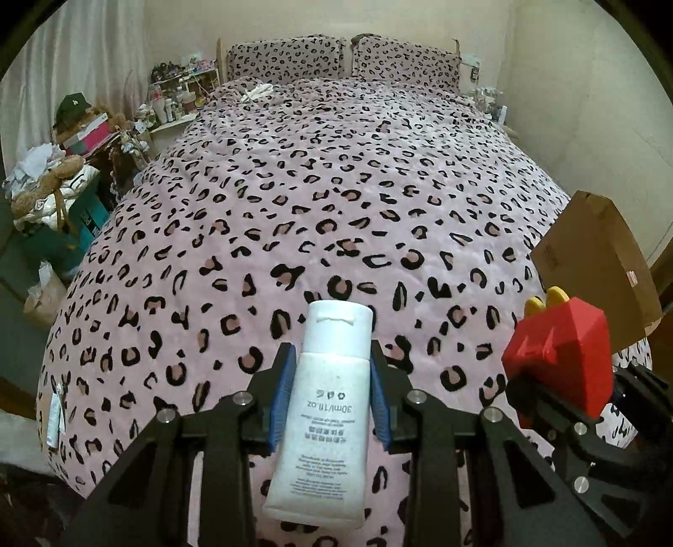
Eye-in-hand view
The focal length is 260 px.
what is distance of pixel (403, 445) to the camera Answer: 6.5 centimetres
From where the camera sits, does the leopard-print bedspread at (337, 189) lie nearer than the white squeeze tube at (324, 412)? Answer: Nope
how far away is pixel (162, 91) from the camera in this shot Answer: 110.9 centimetres
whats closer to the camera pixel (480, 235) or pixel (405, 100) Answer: Pixel (480, 235)
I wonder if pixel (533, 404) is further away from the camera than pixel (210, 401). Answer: Nope
